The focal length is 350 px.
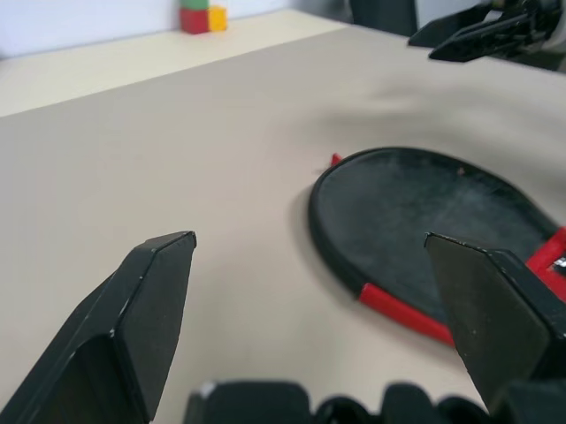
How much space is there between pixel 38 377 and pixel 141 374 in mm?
17

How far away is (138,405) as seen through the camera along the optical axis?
2.57 inches

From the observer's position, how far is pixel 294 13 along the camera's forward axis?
84.4cm

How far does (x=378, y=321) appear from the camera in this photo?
206 mm

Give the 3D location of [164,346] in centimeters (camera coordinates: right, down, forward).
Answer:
(-2.7, 3.0, 7.6)

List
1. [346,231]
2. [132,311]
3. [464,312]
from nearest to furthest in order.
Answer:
1. [132,311]
2. [464,312]
3. [346,231]

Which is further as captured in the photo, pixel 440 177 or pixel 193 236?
pixel 440 177

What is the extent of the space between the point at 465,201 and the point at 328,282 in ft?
0.445

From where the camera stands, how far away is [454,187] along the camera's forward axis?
0.940 ft

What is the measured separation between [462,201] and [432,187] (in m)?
0.025

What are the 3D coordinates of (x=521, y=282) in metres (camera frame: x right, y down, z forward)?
(0.046, 0.014, 0.068)

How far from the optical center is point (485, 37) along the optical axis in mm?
309

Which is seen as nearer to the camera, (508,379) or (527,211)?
(508,379)

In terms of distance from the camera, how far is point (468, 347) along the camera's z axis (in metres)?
0.082

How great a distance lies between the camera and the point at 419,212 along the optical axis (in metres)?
0.261

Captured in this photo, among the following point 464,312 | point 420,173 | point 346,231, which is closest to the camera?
point 464,312

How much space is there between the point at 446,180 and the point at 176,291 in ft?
0.872

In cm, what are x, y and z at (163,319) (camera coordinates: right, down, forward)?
(-2.7, 2.4, 7.6)

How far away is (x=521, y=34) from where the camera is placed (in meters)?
0.301

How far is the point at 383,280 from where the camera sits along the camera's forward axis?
20.5cm

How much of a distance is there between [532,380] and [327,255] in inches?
6.67
